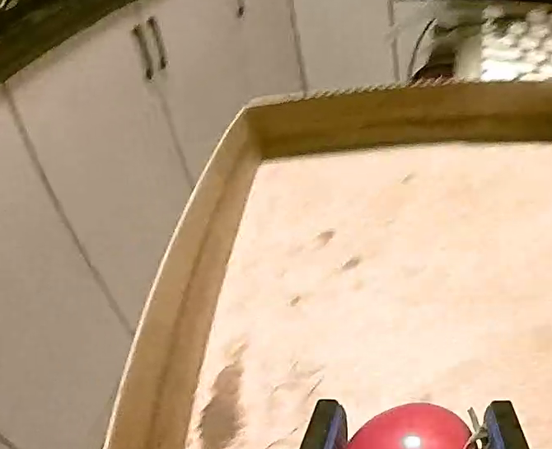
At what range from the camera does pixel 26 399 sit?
820 mm

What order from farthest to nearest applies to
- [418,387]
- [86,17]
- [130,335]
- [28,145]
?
[130,335] > [86,17] > [28,145] > [418,387]

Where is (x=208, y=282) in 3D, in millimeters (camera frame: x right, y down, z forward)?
(-32, 26, 235)

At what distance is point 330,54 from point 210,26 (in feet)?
1.88

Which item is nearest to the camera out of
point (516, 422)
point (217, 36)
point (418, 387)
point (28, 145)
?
point (516, 422)

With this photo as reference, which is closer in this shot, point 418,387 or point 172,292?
point 418,387

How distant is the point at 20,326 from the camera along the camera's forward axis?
0.82 m

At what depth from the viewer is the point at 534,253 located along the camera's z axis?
0.21 m

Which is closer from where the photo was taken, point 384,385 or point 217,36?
point 384,385

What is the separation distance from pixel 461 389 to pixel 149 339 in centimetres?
11.4

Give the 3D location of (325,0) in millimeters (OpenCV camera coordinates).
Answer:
(125, -749, 1586)

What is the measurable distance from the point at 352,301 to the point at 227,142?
5.07 inches

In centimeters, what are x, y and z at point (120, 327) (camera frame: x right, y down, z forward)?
(-34.8, 21.1, 106.5)

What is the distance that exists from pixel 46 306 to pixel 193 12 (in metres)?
0.77

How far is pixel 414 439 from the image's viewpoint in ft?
0.32

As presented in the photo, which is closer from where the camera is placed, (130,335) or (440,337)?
(440,337)

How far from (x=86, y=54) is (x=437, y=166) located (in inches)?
33.46

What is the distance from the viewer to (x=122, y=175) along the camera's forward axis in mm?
1051

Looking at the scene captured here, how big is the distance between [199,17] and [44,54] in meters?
0.50

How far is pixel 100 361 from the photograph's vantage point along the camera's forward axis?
39.63 inches

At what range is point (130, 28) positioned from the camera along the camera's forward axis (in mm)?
1014

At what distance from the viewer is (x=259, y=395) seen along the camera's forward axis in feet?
0.60

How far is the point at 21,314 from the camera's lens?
0.82m
